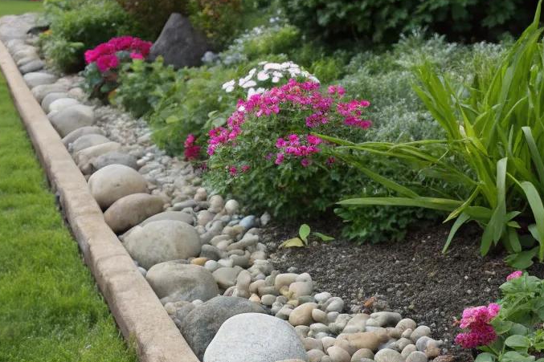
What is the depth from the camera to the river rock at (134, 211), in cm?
365.2
